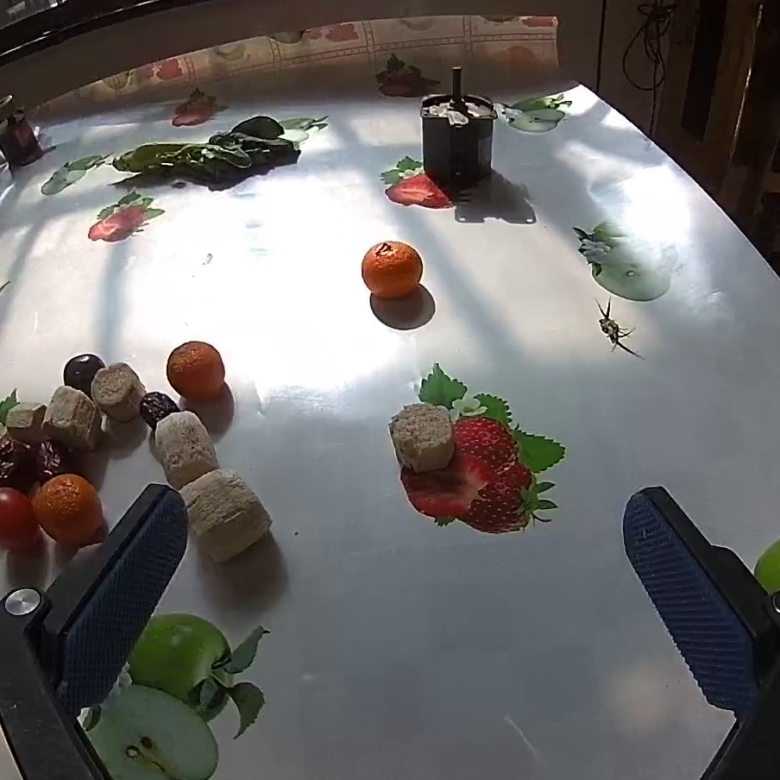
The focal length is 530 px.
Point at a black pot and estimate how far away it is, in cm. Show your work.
Location: (456, 146)
Endpoints: (422, 135), (493, 131)
Span in pixels = √((493 − 422)² + (135 − 131)²) = 71 px
Real span ≈ 5.7 cm
Depth = focal length × real span / span in pixels = 530 × 5.7 / 71 = 42.5 cm
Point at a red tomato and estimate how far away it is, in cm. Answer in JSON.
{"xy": [9, 514], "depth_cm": 18.5}
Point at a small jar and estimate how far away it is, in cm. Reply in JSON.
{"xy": [18, 139], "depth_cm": 56.8}
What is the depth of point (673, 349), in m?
0.272
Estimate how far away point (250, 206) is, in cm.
41.1
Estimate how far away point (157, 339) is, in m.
0.302
